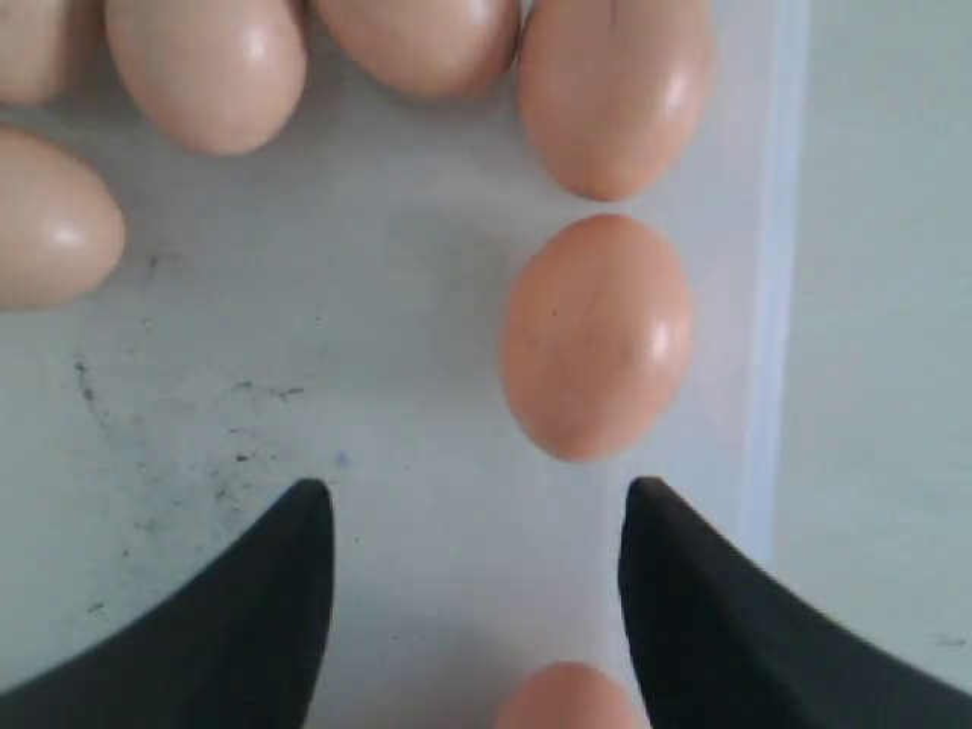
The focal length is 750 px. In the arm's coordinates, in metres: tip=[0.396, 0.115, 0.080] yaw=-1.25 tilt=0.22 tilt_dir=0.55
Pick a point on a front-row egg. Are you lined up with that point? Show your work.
Front-row egg: pixel (63, 227)
Spot straight below the gripper: (491, 416)
Gap right in the picture ≈ -0.090 m
Gap up in the picture ≈ 0.047 m
Picture right, in the arm's axes = (cos(yaw), sin(yaw)) = (cos(-1.25), sin(-1.25)) = (0.315, -0.949)
Picture up, in the arm's axes = (-sin(yaw), cos(yaw)) = (0.949, 0.315)
Move = gap right * picture right + gap up * picture up = -0.090 * (0.315, -0.949) + 0.047 * (0.949, 0.315) = (0.016, 0.100) m
Target = tip + move = (0.396, 0.115) + (0.016, 0.100) = (0.412, 0.215) m
Length of the move = sqrt(0.016^2 + 0.100^2) = 0.101 m
Lined up (within 0.02 m)? 0.101 >= 0.02, so no
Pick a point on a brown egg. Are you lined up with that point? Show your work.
Brown egg: pixel (430, 49)
Spot straight below the gripper: (491, 416)
Gap right in the picture ≈ -0.013 m
Gap up in the picture ≈ 0.083 m
Picture right, in the arm's axes = (cos(yaw), sin(yaw)) = (cos(-1.25), sin(-1.25)) = (0.315, -0.949)
Picture up, in the arm's axes = (-sin(yaw), cos(yaw)) = (0.949, 0.315)
Move = gap right * picture right + gap up * picture up = -0.013 * (0.315, -0.949) + 0.083 * (0.949, 0.315) = (0.075, 0.038) m
Target = tip + move = (0.396, 0.115) + (0.075, 0.038) = (0.471, 0.153) m
Length of the move = sqrt(0.075^2 + 0.038^2) = 0.084 m
Lined up (within 0.02 m)? 0.084 >= 0.02, so no
